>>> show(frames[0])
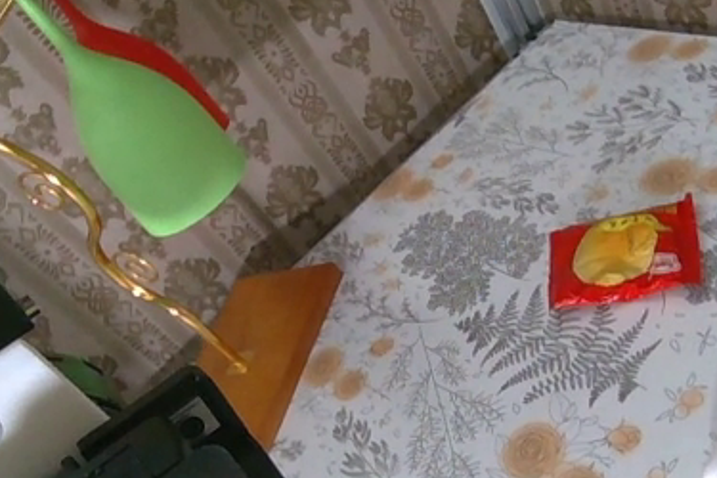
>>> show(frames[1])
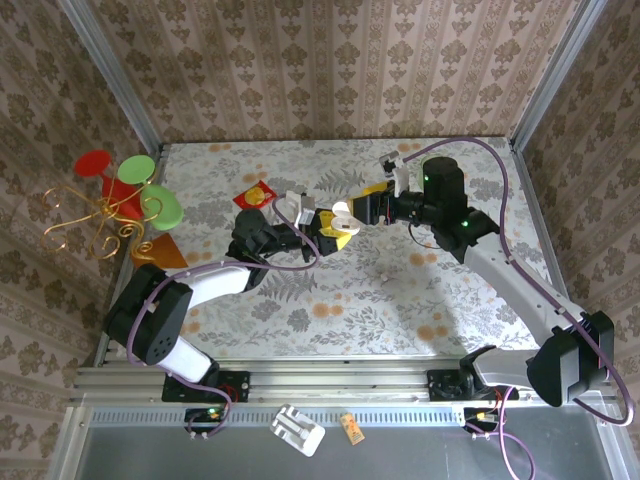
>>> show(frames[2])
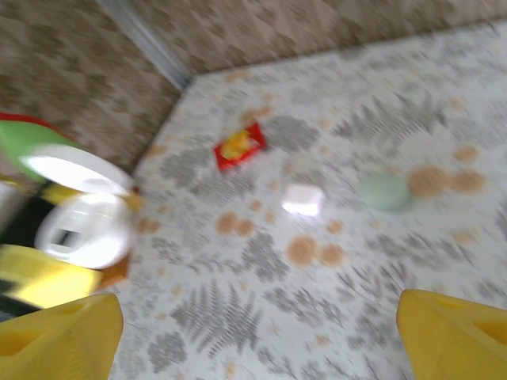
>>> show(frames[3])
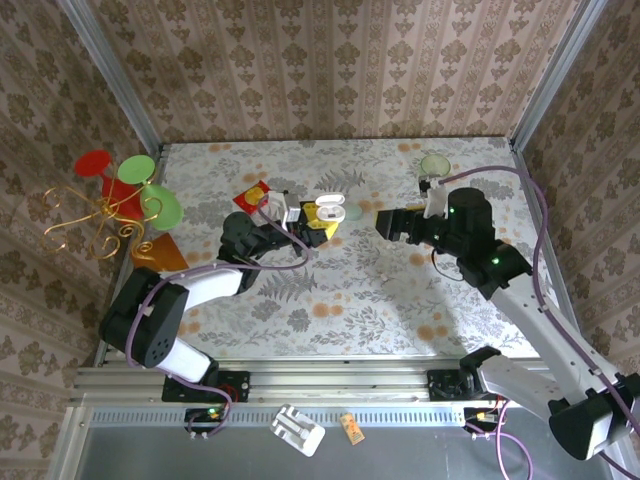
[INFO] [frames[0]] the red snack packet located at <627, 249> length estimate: 9.9cm
